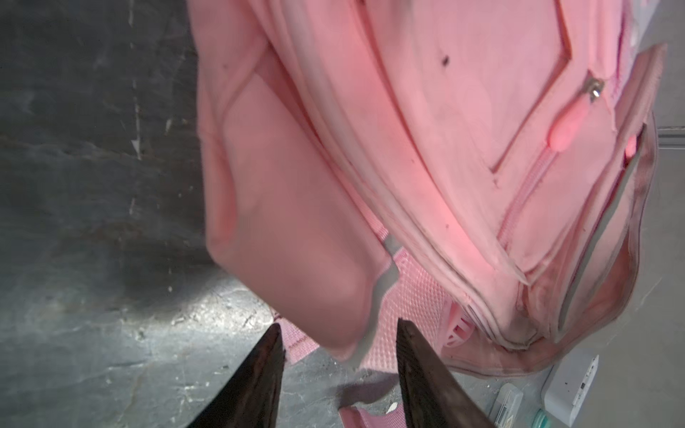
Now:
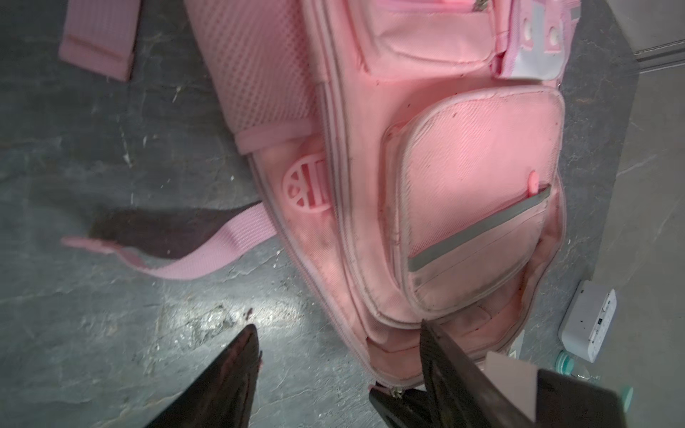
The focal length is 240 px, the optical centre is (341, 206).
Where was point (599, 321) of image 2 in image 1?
[582, 386]
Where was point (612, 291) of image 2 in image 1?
[597, 356]
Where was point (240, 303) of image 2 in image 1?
hidden
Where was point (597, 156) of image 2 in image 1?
hidden
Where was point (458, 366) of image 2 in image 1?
on the gripper
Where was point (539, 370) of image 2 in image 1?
moved
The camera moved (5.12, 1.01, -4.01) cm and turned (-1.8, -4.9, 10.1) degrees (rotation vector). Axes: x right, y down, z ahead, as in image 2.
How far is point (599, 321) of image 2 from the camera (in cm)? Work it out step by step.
In image 1: (582, 386)
Lens distortion: small, but non-square pixels can throw off triangulation
Depth ≈ 46.6 cm
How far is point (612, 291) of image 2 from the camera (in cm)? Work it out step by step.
In image 1: (597, 356)
Lens distortion: small, but non-square pixels can throw off triangulation
Depth ≈ 48.3 cm
